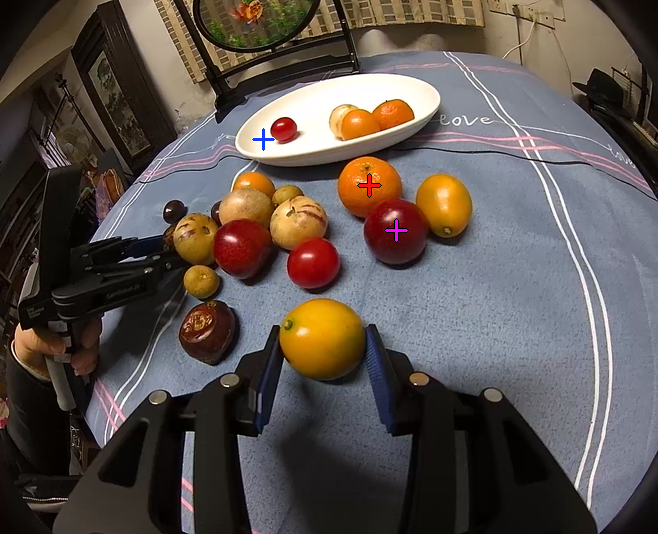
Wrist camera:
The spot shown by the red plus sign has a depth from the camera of 0.15m.
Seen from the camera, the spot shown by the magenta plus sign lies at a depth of 0.13m.
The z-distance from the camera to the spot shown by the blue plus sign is 0.30m.
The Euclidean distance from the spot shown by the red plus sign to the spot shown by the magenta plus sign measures 0.04m.
